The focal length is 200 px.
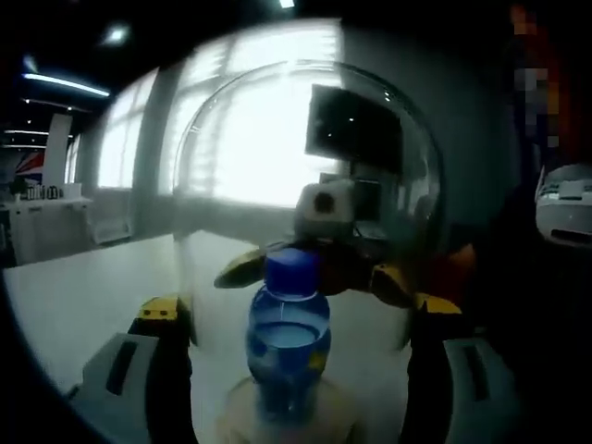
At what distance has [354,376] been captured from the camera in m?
0.219

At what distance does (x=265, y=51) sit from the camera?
4.426ft

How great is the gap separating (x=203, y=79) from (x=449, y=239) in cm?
259.1

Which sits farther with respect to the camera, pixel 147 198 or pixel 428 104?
pixel 147 198

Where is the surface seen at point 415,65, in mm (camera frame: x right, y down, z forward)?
(914, -1194, 1006)

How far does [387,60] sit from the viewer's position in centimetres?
108.5

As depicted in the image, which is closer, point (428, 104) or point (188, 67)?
point (428, 104)

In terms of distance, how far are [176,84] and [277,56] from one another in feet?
4.436

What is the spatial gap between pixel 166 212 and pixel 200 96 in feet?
3.929

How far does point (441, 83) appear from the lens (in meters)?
0.946

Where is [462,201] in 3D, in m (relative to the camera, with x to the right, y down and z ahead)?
(1.054, -0.093, 0.961)

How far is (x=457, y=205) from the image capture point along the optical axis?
38.41 inches

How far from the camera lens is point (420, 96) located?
3.380 feet

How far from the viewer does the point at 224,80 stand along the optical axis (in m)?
1.448

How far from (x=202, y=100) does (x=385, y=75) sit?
1.661 meters

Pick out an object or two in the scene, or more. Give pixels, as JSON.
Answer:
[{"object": "dome cover", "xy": [305, 194]}, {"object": "Mizone bottle", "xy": [287, 347]}, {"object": "white table", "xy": [83, 305]}, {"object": "dark screen", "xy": [356, 129]}]

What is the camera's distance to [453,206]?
0.986 metres

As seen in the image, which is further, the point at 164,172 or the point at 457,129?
the point at 164,172
